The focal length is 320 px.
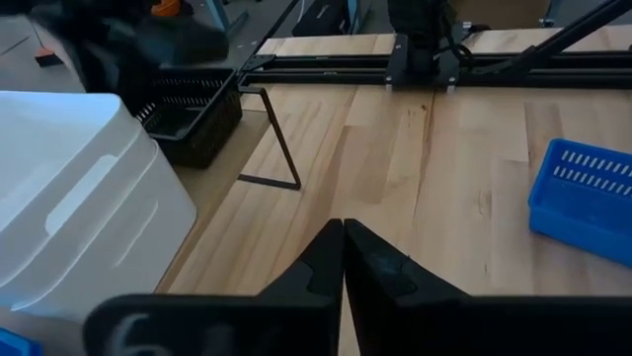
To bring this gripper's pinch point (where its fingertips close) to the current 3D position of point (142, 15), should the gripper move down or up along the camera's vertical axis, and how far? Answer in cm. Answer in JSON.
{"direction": "up", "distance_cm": 12.3}

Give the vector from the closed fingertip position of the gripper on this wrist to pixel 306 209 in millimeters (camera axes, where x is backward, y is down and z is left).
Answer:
(-353, 20, 27)

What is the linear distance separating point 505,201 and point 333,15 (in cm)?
211.4

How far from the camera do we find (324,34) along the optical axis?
2024 mm

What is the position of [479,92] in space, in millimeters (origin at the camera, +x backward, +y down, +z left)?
(-544, -152, -276)

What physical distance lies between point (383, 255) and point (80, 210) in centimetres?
19.4

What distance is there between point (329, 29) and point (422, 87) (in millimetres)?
1716

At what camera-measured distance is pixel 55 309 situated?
0.609 ft

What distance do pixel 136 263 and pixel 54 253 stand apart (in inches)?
2.43

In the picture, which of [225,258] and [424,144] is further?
[424,144]

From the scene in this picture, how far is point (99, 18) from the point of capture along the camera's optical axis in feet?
0.715

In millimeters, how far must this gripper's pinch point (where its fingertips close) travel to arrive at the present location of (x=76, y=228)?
174

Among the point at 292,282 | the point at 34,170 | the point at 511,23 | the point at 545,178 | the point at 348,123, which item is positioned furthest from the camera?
the point at 511,23

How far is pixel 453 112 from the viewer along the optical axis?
52.7cm

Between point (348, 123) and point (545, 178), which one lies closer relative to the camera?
point (545, 178)

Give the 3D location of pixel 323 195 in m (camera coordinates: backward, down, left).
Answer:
(-0.472, 0.020, -0.008)

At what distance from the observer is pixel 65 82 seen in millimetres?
2956

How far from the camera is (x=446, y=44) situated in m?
0.565

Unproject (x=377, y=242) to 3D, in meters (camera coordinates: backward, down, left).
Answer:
(-0.085, 0.016, -0.016)

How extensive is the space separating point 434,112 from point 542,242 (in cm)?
26.0

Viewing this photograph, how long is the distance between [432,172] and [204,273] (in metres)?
0.345

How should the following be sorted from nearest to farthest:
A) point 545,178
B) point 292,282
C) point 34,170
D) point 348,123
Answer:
point 292,282
point 34,170
point 545,178
point 348,123

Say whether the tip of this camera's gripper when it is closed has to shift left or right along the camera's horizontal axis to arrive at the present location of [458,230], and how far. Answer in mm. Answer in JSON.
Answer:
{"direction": "right", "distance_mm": 164}

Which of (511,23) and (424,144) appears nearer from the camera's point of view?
(424,144)

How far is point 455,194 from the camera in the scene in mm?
429

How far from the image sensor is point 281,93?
0.659 meters

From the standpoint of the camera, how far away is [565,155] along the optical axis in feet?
1.276
